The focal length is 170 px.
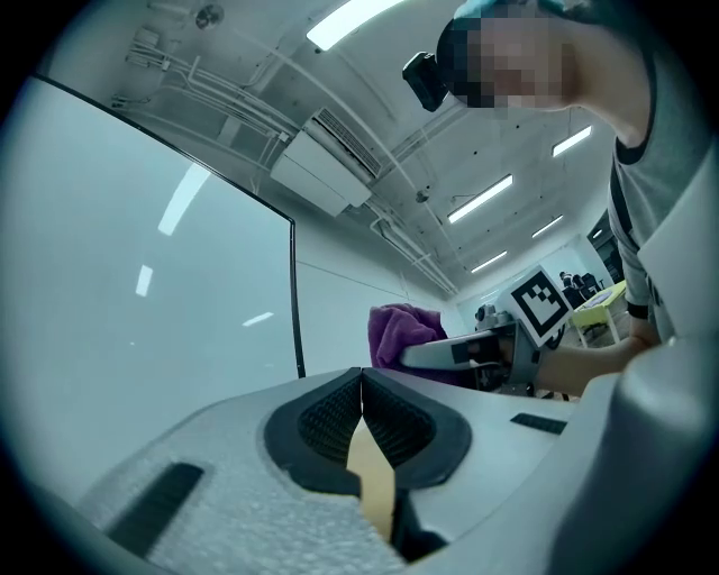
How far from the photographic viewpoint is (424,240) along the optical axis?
3929 millimetres

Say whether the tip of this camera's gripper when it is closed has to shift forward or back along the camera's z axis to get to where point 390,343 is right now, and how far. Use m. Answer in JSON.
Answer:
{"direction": "forward", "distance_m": 0.077}

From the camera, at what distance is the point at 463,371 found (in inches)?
6.30

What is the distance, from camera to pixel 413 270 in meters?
3.870

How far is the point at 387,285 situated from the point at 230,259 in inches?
89.17

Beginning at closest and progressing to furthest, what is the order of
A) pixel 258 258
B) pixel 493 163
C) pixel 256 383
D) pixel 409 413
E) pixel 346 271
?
1. pixel 409 413
2. pixel 256 383
3. pixel 258 258
4. pixel 346 271
5. pixel 493 163

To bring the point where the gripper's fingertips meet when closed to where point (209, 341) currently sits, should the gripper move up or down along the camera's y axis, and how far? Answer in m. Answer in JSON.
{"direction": "down", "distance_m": 0.046}

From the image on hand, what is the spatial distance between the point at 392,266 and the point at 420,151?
1.918 meters

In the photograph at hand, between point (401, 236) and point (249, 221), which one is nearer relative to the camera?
point (249, 221)

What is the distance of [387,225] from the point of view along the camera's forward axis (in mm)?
2234

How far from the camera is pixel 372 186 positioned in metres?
2.293

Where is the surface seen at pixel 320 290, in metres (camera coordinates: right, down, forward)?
(-0.346, 0.060, 1.489)

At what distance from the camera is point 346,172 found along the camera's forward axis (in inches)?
58.68

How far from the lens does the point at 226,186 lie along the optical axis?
1.189 ft

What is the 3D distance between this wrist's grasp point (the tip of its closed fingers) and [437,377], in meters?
0.103

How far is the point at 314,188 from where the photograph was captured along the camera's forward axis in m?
1.555

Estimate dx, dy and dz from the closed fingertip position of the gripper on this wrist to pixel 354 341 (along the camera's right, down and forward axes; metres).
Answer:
(-0.055, 0.475, 1.377)

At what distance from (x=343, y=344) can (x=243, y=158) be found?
6.578ft

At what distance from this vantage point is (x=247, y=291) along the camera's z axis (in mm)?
330

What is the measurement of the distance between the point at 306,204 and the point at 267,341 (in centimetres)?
200.6

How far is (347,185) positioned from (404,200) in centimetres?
160.3

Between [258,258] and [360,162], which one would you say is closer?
[258,258]

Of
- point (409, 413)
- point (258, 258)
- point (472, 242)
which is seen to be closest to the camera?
point (409, 413)

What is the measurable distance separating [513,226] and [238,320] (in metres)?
6.040

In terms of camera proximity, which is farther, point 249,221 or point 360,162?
point 360,162

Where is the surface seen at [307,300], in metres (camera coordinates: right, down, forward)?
(-0.420, 0.136, 1.327)

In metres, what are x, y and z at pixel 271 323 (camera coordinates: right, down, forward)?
(-0.193, 0.089, 0.343)
